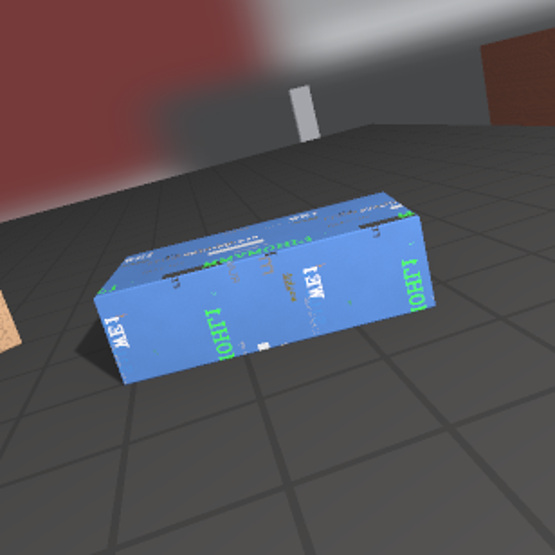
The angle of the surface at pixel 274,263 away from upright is 1 deg.
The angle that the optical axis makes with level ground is 18 deg.
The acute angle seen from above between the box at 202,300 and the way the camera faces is 88 deg.
